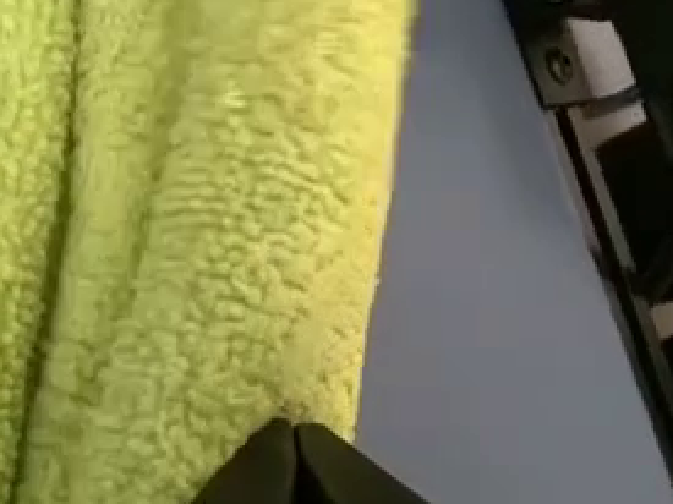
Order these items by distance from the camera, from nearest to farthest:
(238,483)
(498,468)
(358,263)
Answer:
(238,483), (358,263), (498,468)

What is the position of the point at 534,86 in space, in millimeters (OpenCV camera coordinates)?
(47, -39, 206)

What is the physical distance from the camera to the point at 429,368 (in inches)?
6.27

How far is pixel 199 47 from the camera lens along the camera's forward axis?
0.384 feet

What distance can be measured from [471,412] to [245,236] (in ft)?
0.26

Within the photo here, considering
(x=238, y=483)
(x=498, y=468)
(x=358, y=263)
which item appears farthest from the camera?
(x=498, y=468)

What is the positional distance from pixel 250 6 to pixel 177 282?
0.04 m

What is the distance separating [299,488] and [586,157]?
14.9cm

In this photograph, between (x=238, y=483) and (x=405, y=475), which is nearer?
(x=238, y=483)

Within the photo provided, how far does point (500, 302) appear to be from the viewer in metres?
0.18

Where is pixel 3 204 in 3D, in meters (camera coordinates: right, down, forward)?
(-0.047, -0.007, 0.106)

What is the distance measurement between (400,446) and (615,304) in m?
0.08

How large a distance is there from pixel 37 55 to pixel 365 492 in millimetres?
80

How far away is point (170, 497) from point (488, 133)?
123 mm

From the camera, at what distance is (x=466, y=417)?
0.535 ft

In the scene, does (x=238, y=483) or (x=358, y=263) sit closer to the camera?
(x=238, y=483)

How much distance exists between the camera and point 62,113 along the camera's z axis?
0.381 ft

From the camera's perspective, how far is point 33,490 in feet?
0.33

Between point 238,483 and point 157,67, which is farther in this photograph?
point 157,67

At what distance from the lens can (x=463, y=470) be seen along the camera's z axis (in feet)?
0.52

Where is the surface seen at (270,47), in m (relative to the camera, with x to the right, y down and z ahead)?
(-0.010, -0.029, 0.117)

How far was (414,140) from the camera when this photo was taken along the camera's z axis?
17.4 centimetres

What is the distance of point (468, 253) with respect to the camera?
174 millimetres
